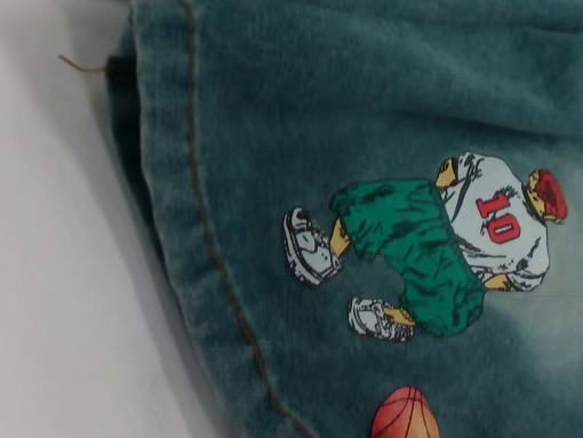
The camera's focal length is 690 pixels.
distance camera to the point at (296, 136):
21.9cm.
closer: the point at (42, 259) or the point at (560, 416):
The point at (42, 259).
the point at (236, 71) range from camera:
19.7cm.
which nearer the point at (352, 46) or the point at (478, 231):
The point at (352, 46).
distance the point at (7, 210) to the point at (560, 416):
20.1cm.
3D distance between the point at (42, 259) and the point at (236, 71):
7.3cm.
